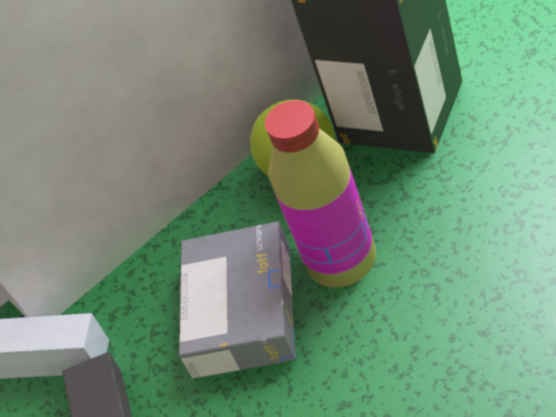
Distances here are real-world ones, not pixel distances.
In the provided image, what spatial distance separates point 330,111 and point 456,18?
0.15 metres

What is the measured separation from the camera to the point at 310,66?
0.90 meters

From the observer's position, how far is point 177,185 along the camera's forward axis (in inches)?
34.26

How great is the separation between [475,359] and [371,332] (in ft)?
0.23

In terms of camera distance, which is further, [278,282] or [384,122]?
[384,122]

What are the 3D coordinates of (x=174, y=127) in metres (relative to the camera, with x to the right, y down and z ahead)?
(-0.071, -0.056, 0.840)

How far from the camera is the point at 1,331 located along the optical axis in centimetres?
81.7

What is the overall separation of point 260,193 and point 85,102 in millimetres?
159

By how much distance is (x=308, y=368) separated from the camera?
0.77 m

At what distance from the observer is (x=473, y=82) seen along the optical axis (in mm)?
892

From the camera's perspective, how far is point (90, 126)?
2.596 ft

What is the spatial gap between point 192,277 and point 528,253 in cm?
21.8

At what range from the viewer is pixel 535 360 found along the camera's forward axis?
73.5 centimetres

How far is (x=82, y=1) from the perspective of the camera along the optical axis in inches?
29.12

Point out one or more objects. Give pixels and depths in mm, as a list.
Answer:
- box (235,301): 786 mm

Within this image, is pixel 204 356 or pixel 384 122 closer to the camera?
pixel 204 356

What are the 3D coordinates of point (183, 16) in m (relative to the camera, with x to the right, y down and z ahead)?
(-0.061, -0.125, 0.798)
